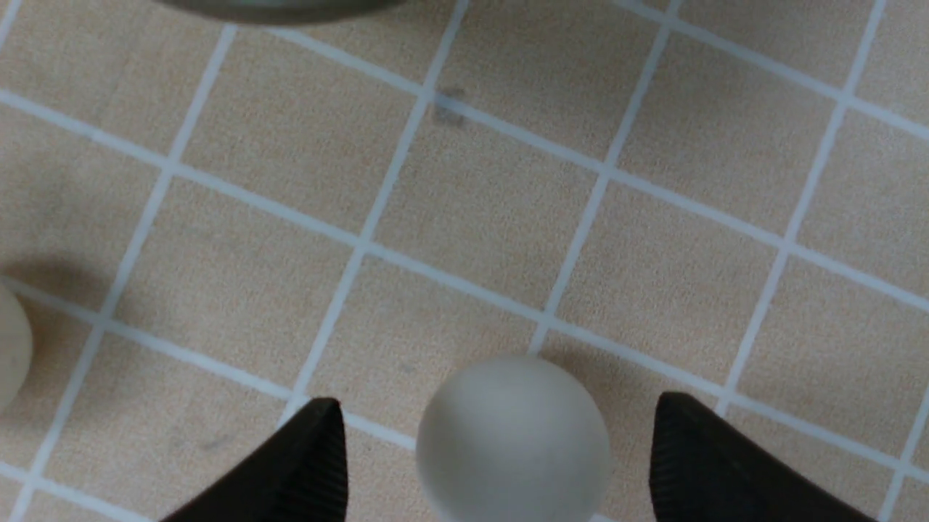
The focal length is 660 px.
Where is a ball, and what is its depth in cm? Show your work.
Location: (514, 462)
Edge pixels: (417, 438), (607, 438)
Span in pixels = 607 - 417 = 190 px
Real span ≈ 4.0 cm
Depth = focal length · real span / span in pixels = 660 · 4.0 / 190 = 13.9 cm
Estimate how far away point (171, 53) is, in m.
0.154
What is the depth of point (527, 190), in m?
0.159
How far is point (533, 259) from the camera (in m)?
0.159
